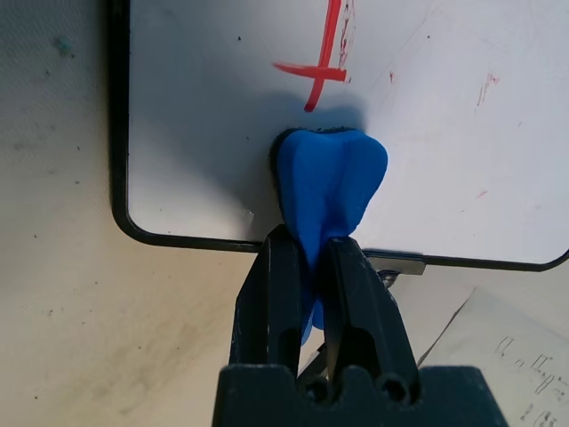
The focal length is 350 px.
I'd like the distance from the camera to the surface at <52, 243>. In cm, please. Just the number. 10.6
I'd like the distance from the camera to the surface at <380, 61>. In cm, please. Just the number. 11.1
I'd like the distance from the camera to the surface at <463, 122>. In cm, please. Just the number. 13.0
